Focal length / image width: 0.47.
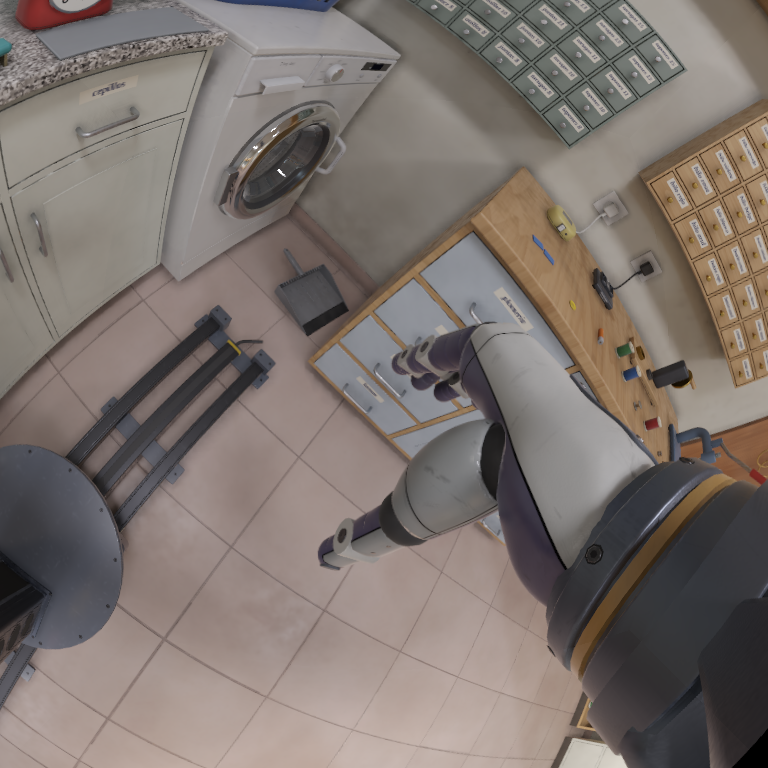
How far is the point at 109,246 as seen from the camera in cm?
66.8

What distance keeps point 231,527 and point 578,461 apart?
3.576ft

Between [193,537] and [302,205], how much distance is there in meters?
1.318

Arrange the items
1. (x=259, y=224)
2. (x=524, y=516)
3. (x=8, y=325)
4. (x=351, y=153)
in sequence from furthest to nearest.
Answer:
1. (x=259, y=224)
2. (x=351, y=153)
3. (x=8, y=325)
4. (x=524, y=516)

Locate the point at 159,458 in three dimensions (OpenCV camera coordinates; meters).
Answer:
(-0.639, 0.212, 0.886)

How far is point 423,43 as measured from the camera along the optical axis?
74.8 centimetres

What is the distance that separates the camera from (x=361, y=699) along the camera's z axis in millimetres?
946

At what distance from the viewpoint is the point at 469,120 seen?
2.889 feet

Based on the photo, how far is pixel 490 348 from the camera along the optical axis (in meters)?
0.120

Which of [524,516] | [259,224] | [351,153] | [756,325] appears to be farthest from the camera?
[259,224]

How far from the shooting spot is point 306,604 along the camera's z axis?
0.992 metres

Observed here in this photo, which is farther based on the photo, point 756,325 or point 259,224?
point 259,224

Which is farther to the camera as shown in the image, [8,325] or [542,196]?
[542,196]

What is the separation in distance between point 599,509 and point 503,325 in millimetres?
84

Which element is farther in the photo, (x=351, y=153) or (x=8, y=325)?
(x=351, y=153)

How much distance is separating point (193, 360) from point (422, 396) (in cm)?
72.0

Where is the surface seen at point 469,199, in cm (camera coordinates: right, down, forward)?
(28.1, -60.7, 107.1)

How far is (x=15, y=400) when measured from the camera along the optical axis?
0.661 meters

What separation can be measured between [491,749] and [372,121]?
9.154 ft

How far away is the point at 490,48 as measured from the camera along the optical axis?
1.933ft

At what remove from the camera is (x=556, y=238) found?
792 millimetres

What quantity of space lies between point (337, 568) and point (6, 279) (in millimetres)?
800

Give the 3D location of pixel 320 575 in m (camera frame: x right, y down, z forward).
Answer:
(-0.205, 0.619, 1.054)
